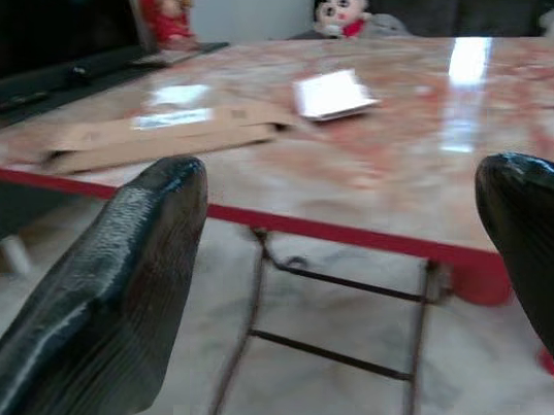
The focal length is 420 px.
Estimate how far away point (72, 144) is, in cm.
49.3
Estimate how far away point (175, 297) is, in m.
0.08
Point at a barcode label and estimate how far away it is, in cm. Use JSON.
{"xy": [159, 120], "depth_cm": 56.6}
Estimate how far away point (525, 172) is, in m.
0.08
